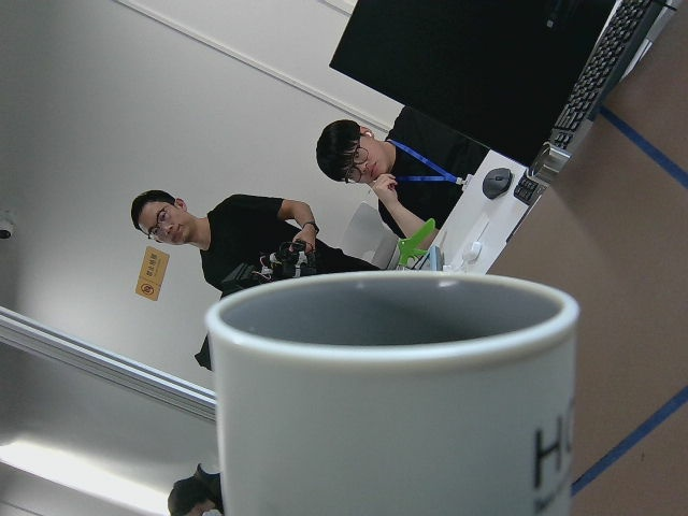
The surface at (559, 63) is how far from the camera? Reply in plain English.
683 millimeters from the camera.

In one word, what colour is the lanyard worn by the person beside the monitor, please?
blue

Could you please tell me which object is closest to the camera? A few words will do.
a white mug

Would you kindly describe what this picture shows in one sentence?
A tilted view of a room shows a mug close to the camera on a brown surface, with a monitor, a keyboard and a mouse nearby and people in dark tops in the background.

